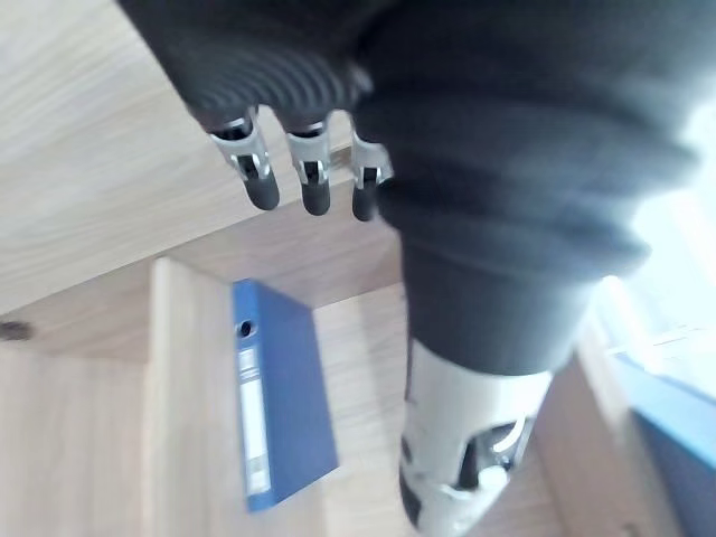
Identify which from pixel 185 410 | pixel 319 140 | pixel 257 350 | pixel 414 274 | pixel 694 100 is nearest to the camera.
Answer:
pixel 694 100

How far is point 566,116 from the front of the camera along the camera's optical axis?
62 mm

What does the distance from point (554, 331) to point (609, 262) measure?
1.8 cm

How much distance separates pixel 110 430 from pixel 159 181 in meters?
0.518

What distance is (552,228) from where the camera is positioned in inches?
2.77

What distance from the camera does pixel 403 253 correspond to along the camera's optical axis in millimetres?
95

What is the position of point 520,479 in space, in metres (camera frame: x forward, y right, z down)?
(0.459, 0.211, 0.277)

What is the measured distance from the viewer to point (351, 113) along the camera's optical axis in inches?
2.88

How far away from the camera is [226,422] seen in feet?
1.214

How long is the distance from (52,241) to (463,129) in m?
0.400

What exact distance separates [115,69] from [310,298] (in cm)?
40.1

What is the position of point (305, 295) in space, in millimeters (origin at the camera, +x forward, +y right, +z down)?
(551, -99, 31)

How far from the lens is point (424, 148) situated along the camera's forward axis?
0.067 m

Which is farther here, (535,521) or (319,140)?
(535,521)

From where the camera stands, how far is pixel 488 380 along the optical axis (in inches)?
3.42

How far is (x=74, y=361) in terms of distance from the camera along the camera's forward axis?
54.9cm

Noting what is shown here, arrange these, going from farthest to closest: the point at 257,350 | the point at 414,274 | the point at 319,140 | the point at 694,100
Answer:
the point at 257,350
the point at 319,140
the point at 414,274
the point at 694,100

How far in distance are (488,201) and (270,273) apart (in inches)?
16.01

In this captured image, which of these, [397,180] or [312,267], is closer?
[397,180]

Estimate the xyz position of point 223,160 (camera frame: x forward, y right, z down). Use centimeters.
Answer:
(26.7, -11.3, -9.2)

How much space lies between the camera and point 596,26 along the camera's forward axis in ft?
0.152

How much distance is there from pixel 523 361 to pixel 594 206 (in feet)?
0.122

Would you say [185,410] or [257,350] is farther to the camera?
[257,350]
